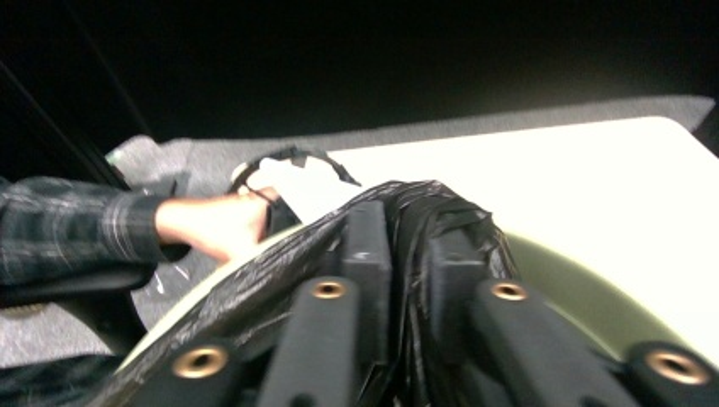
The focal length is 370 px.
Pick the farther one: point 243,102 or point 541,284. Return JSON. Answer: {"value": "point 243,102"}
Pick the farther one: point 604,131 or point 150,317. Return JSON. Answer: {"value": "point 150,317"}
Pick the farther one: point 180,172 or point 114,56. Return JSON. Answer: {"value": "point 180,172"}
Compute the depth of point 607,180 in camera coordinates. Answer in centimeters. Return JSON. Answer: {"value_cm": 43.4}
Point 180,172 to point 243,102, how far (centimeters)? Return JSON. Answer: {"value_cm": 50.7}
